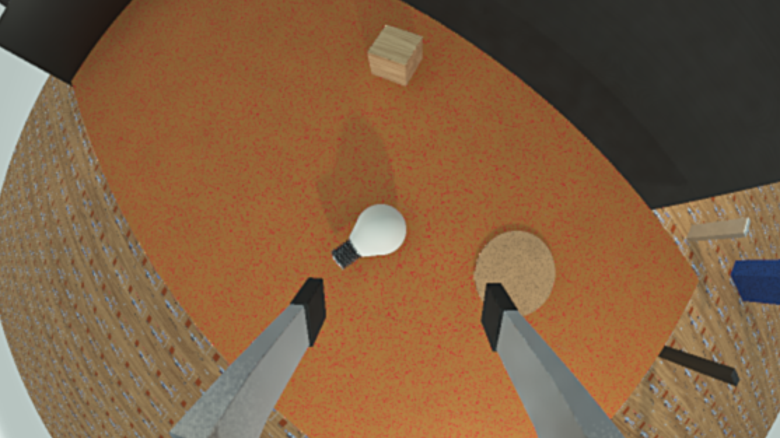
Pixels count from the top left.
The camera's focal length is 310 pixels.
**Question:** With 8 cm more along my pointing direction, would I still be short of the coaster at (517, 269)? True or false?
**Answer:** True

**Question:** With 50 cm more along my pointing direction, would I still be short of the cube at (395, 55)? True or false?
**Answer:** False

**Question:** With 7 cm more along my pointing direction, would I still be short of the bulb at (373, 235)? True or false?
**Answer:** True

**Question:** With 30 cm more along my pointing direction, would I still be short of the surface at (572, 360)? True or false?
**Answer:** False

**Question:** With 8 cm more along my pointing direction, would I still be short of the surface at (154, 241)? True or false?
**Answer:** True

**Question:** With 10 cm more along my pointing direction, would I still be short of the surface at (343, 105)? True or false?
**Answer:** True

